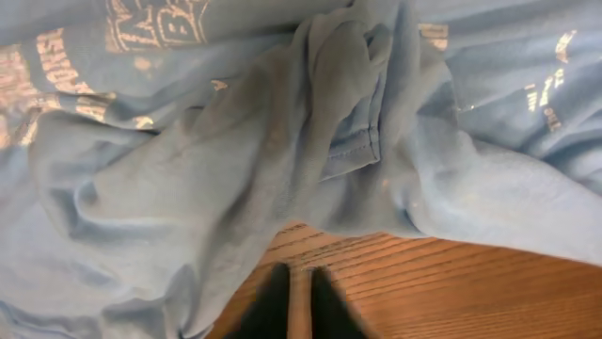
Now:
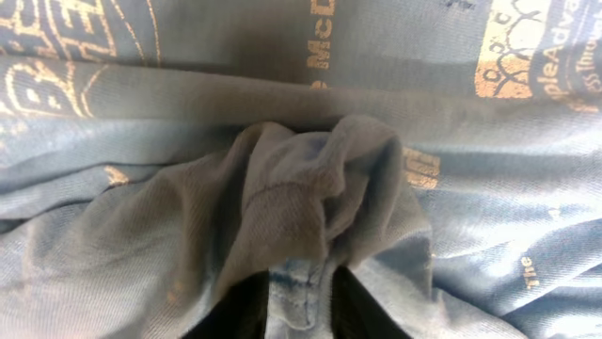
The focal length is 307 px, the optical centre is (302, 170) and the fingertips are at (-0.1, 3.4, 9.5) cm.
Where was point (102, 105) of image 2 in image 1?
[210, 25]
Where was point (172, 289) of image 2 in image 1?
[271, 139]
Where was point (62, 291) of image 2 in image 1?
[205, 150]
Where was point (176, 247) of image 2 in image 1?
[269, 112]
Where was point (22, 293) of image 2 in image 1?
[181, 157]
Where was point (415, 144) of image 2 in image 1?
[426, 18]
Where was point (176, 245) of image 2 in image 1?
[268, 111]
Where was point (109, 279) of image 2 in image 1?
[232, 137]
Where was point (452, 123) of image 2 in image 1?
out of view
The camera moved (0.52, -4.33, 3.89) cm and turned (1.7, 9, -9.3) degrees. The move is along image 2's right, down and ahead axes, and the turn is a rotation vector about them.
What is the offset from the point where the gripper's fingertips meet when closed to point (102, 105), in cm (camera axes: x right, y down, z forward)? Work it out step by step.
In image 1: (210, 25)
Lens distortion: small
With the camera's turn undone = (210, 25) rotated by (-1.7, -9, 9.3) degrees = (182, 11)
Shift in y = 11 - 105 = -94 px
Pixels from centre = 11 - 170 = -159 px
Depth = (focal length * move down - pixels from centre * move ahead) / shift = (307 * (-4.33) - (-159) * 3.89) / (-94) = (-1329.31 - (-618.51)) / (-94) = -710.8 / (-94) = 7.6 cm
Right of the camera = (x - centre x) * depth / focal length = (102 - 302) * 7.6 / 307 = -5.0 cm
Down from the camera = (y - centre y) * depth / focal length = (105 - 170) * 7.6 / 307 = -1.6 cm
Offset = (right, down, depth) - fingertips = (-5.0, -1.6, 7.6) - (-0.1, 3.4, 9.5) = (-4.9, -5.0, -1.9) cm
Would the fingertips close on that exact spot? no
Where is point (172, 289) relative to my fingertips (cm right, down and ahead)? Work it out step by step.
In image 1: (271, 139)
Lens distortion: small
With the camera's turn undone = (271, 139) rotated by (-1.7, -9, 9.3) degrees = (226, 139)
Shift in y = 139 - 289 = -150 px
Pixels from centre = 139 - 170 = -31 px
Depth = (focal length * move down - pixels from centre * move ahead) / shift = (307 * (-4.33) - (-31) * 3.89) / (-150) = (-1329.31 - (-120.59)) / (-150) = -1208.72 / (-150) = 8.1 cm
Right of the camera = (x - centre x) * depth / focal length = (172 - 302) * 8.1 / 307 = -3.4 cm
Down from the camera = (y - centre y) * depth / focal length = (289 - 170) * 8.1 / 307 = 3.1 cm
Offset = (right, down, depth) - fingertips = (-3.4, 3.1, 8.1) - (-0.1, 3.4, 9.5) = (-3.3, -0.3, -1.4) cm
Would the fingertips close on that exact spot? maybe
